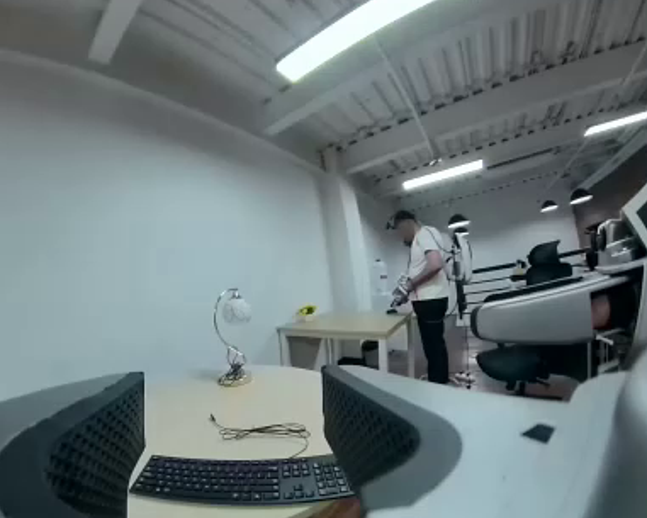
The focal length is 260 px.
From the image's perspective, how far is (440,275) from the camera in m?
2.298

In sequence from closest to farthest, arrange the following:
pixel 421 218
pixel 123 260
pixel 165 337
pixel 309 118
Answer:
pixel 123 260, pixel 165 337, pixel 309 118, pixel 421 218

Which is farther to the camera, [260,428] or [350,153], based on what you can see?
[350,153]

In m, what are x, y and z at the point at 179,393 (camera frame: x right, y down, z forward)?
(-0.538, 0.555, 0.847)

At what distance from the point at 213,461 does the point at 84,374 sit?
3.759 feet

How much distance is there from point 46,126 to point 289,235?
232.7 cm

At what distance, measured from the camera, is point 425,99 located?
114.06 inches

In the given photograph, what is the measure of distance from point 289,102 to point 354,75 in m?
0.653

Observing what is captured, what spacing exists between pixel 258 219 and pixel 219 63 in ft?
4.705

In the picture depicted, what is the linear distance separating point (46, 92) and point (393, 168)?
512.2 centimetres

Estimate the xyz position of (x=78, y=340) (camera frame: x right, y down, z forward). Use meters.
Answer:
(-1.249, 0.473, 0.921)

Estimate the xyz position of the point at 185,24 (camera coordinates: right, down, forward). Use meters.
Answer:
(-0.812, -1.645, 1.194)

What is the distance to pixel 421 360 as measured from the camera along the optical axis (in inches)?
123.07

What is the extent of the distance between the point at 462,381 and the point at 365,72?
321.3 cm

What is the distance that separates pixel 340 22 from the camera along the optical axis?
3.411 feet

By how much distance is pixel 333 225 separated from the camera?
3572mm

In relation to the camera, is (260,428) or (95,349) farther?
(95,349)

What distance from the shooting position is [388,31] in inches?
66.75

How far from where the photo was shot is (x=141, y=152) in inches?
51.83

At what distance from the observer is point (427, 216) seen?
20.911 ft

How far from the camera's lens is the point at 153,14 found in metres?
1.005

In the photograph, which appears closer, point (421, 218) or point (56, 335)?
point (56, 335)

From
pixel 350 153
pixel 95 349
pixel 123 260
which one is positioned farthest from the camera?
pixel 350 153
